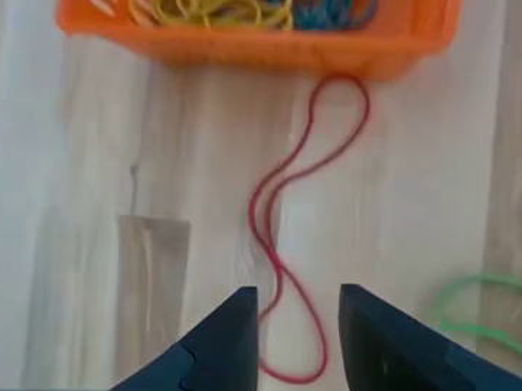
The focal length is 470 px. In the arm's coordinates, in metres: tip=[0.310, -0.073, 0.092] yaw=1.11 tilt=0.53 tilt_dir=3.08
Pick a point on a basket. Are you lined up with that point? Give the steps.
Basket: pixel (219, 46)
Going straight down, the gripper lands at: (335, 299)
Error right in the picture ~ -0.040 m
Error up in the picture ~ 0.102 m
Picture right, in the arm's axes = (cos(yaw), sin(yaw)) = (cos(1.11), sin(1.11)) = (0.445, 0.896)
Picture up, in the arm's axes = (-sin(yaw), cos(yaw)) = (-0.896, 0.445)
Move = error right * picture right + error up * picture up = -0.040 * (0.445, 0.896) + 0.102 * (-0.896, 0.445) = (-0.109, 0.010) m
New position = tip + move = (0.310, -0.073) + (-0.109, 0.010) = (0.201, -0.063) m
Length of the move = sqrt((-0.109)**2 + 0.010**2) = 0.109 m
Lined up (within 0.02 m)? 0.109 >= 0.02, so no
